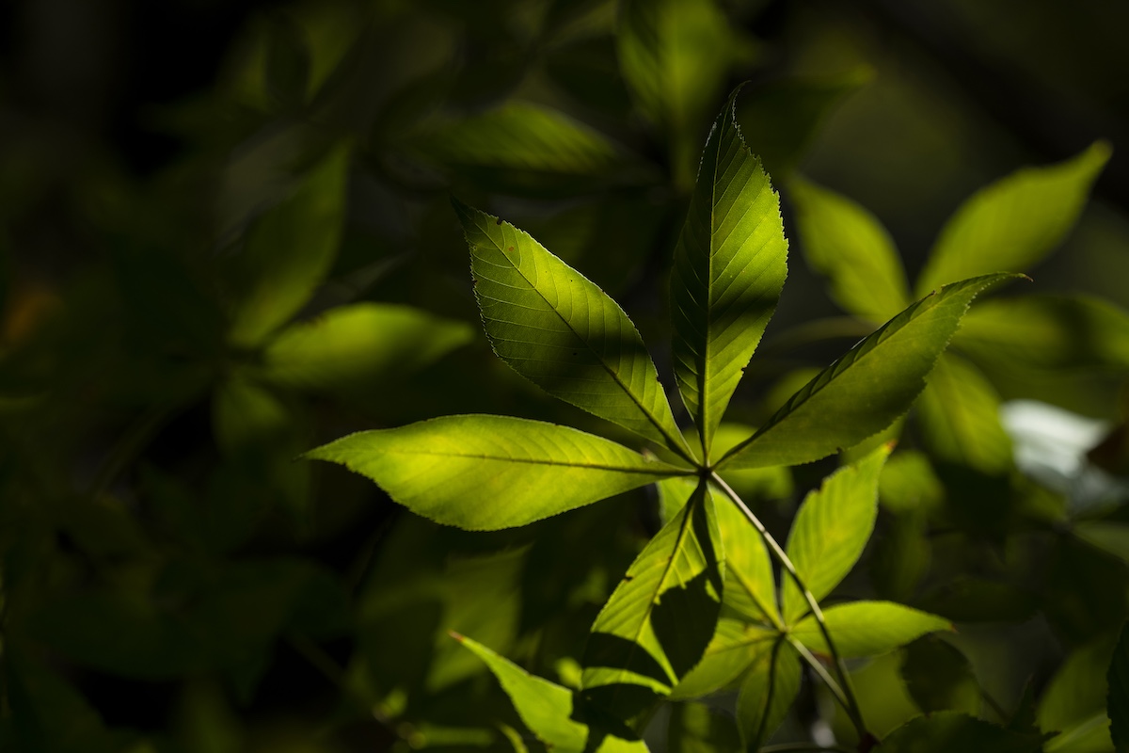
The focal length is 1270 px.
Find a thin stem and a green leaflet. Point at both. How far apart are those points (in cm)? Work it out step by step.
Thin stem: pixel (807, 598), depth ≈ 37.9 cm
Green leaflet: pixel (490, 470), depth ≈ 35.9 cm
Offset across the image ≈ 10.1 cm
Depth offset = 37.9 − 35.9 = 2.0 cm
Straight-line distance = √(offset across the image² + depth offset²) = √(10.1² + 2.0²) = 10.3 cm
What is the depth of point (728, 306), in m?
0.350
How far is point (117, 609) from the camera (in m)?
0.481
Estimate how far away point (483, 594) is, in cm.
51.1
